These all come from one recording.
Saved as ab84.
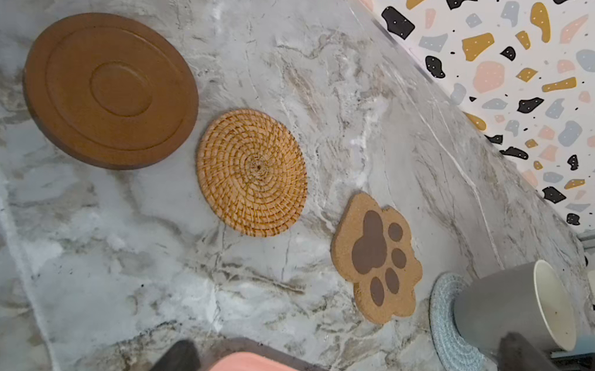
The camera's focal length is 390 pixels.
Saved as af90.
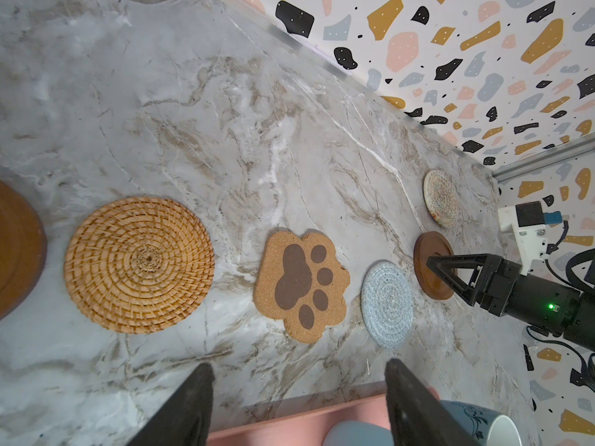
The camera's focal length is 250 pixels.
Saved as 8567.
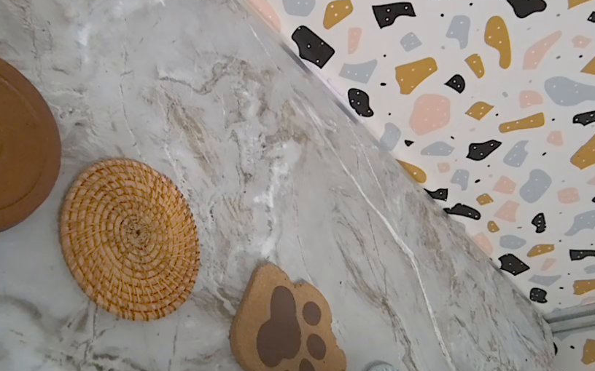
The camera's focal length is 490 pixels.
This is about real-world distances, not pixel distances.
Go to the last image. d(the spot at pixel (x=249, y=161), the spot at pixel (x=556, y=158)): 0.453 m
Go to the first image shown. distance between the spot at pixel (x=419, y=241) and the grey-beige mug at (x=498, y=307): 0.106 m
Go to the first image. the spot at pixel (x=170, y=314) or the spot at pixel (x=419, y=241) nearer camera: The spot at pixel (x=170, y=314)
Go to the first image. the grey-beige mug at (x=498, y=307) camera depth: 0.396 m
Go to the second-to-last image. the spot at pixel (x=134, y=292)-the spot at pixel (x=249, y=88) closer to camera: The spot at pixel (x=134, y=292)
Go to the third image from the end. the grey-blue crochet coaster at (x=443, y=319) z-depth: 0.441 m
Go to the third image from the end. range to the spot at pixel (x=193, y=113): 0.320 m
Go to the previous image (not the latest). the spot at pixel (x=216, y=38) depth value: 0.301 m
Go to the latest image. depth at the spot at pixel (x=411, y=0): 0.564 m
